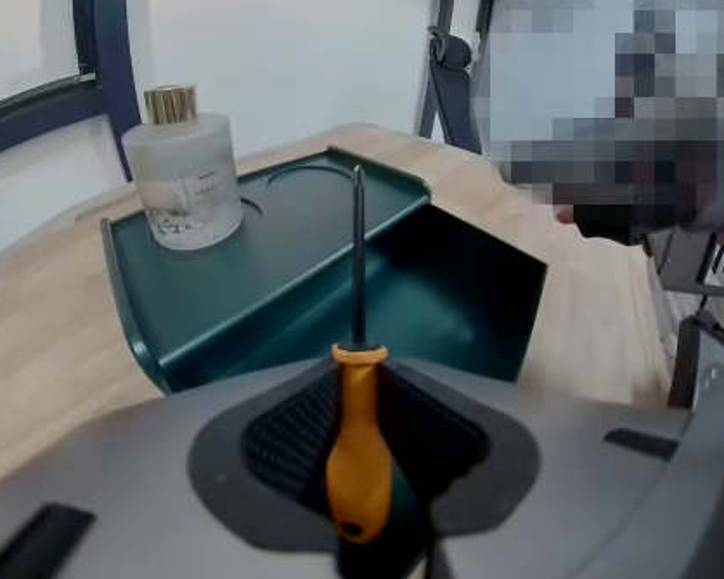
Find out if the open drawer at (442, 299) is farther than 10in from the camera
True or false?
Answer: False.
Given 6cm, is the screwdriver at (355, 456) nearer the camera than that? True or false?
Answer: False.
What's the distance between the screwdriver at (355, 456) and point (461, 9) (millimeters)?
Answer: 2354mm.
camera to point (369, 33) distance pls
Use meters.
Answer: 0.797m.
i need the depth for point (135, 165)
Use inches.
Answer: 4.0in.
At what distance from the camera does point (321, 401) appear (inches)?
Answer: 3.9in.
